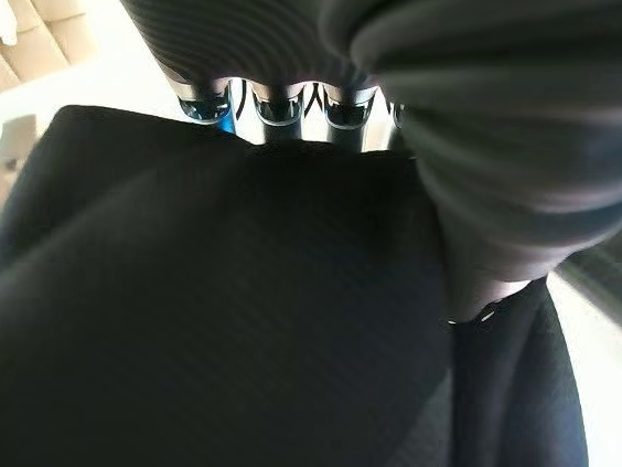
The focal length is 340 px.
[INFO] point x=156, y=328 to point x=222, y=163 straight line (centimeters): 3.8
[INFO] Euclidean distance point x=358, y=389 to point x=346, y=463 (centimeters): 1.4
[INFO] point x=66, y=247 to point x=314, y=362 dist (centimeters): 5.7
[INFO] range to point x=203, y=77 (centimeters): 8.3
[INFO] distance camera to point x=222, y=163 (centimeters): 7.9
